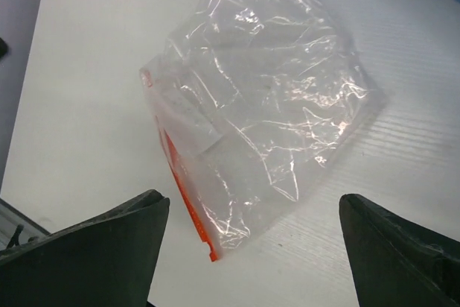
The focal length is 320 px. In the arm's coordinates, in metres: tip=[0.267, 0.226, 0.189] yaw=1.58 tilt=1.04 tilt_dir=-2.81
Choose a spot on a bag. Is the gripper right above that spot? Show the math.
Bag: pixel (264, 95)
Spot straight below the gripper: (344, 194)
Gap right in the picture ≈ -0.085 m
Gap up in the picture ≈ 0.107 m
Picture right, in the arm's axes = (cos(yaw), sin(yaw)) = (cos(1.58), sin(1.58)) = (-0.009, 1.000)
Picture up, in the arm's axes = (-sin(yaw), cos(yaw)) = (-1.000, -0.009)
Move = gap right × picture right + gap up × picture up = -0.085 × (-0.009, 1.000) + 0.107 × (-1.000, -0.009) = (-0.106, -0.086) m
New position = tip + move = (0.267, 0.226) + (-0.106, -0.086) = (0.161, 0.140) m
Length of the move = √((-0.106)² + (-0.086)²) = 0.136 m
Lined up (within 0.02 m)? 0.136 ≥ 0.02, so no
